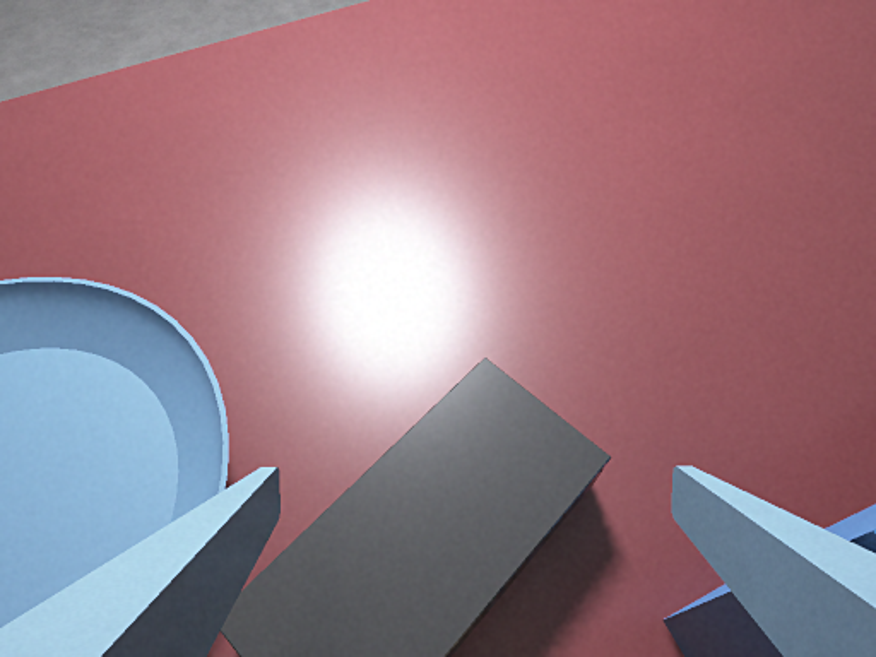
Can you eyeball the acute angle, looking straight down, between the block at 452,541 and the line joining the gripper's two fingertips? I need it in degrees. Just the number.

46

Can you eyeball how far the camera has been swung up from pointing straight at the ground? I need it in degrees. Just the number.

32

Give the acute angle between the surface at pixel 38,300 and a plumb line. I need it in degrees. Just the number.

48

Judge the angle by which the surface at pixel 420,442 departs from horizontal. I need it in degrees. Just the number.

0

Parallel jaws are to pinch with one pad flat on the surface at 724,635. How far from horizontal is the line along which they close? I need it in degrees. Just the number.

0

